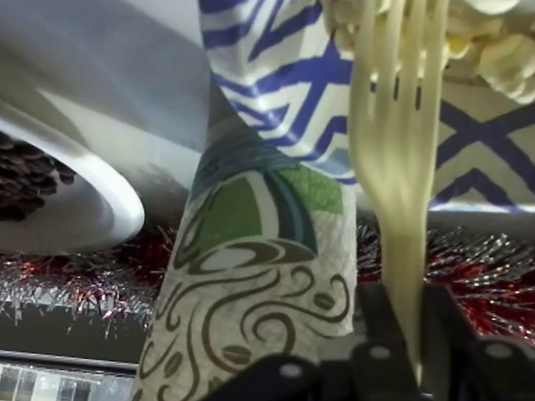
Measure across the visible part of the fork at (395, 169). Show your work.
Physical span ≈ 2.0 cm
Edges: (353, 166), (433, 172)
Apparent span = √((433 − 353)² + (172 − 166)²) = 80 px
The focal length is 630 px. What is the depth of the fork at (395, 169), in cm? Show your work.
Depth = focal length × physical span / apparent span = 630 × 2.0 / 80 = 15.8 cm
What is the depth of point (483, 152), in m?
0.201
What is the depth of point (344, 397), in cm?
12.1
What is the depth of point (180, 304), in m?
0.206
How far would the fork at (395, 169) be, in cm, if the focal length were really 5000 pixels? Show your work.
Depth = focal length × physical span / apparent span = 5000 × 2.0 / 80 = 125.0 cm
